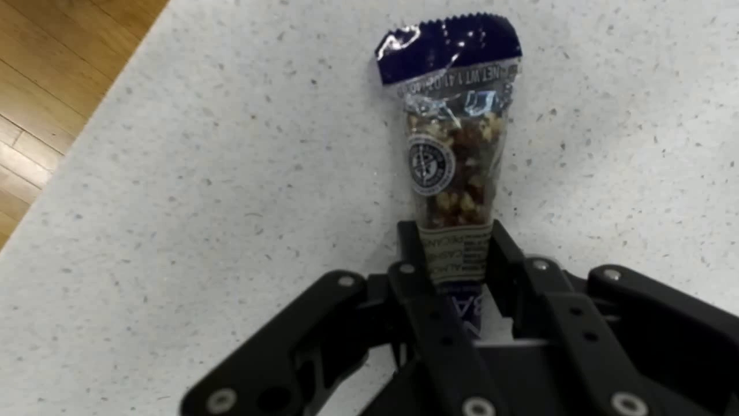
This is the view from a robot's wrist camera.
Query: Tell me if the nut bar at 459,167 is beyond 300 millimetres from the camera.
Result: No.
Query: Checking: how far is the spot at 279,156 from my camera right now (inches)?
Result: 6.1 inches.
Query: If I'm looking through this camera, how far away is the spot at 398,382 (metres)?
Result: 0.084 metres.
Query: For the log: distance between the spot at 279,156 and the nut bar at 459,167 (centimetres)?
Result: 6.6 centimetres.
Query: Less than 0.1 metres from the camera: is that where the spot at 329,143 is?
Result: No.
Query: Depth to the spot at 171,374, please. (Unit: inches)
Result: 7.8 inches.
